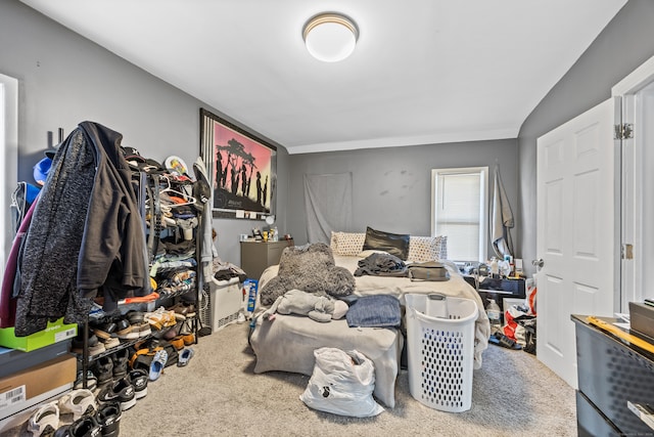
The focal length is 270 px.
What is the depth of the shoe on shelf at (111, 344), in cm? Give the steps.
Opposite edges: (103, 344), (119, 340)
Real span across the line of sight ≈ 10.7 cm
Span in pixels = √((119 − 103)² + (344 − 340)²) = 16 px
Depth = focal length × real span ÷ span in pixels = 270 × 10.7 ÷ 16 = 180.6 cm
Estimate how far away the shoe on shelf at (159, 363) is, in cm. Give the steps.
Opposite edges: (165, 349), (150, 380)
Real span across the line of sight ≈ 24.6 cm
Span in pixels = √((165 − 150)² + (380 − 349)²) = 34 px
Depth = focal length × real span ÷ span in pixels = 270 × 24.6 ÷ 34 = 195.4 cm
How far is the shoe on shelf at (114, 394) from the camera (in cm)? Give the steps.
Opposite edges: (97, 396), (136, 396)
Real span across the line of sight ≈ 22.8 cm
Span in pixels = 136 − 97 = 39 px
Depth = focal length × real span ÷ span in pixels = 270 × 22.8 ÷ 39 = 157.8 cm
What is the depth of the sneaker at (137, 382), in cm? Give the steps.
Opposite edges: (133, 369), (144, 397)
Real span across the line of sight ≈ 19.5 cm
Span in pixels = √((144 − 133)² + (397 − 369)²) = 30 px
Depth = focal length × real span ÷ span in pixels = 270 × 19.5 ÷ 30 = 175.5 cm
